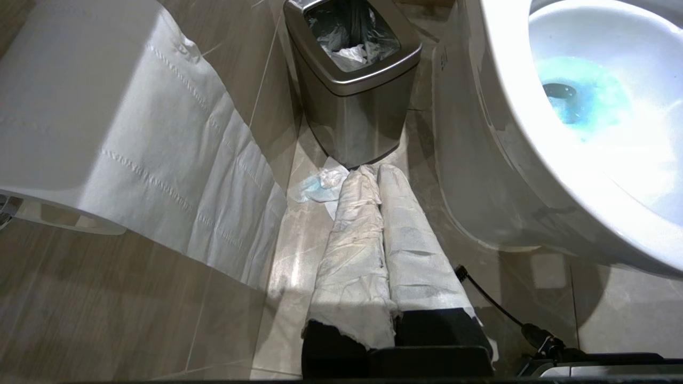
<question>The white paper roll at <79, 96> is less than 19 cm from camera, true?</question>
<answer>Yes.</answer>
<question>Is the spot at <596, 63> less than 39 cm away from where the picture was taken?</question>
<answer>No.</answer>
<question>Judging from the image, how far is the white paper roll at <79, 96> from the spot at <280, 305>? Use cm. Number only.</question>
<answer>60.8</answer>
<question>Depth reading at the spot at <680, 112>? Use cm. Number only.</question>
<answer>47.1</answer>
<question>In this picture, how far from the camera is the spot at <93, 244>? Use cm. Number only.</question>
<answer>24.9</answer>
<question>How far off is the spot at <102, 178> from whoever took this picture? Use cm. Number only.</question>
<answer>13.5</answer>
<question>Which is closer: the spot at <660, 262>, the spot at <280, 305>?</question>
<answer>spot at <660, 262></answer>
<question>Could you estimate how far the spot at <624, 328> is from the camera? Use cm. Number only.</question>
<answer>66.6</answer>
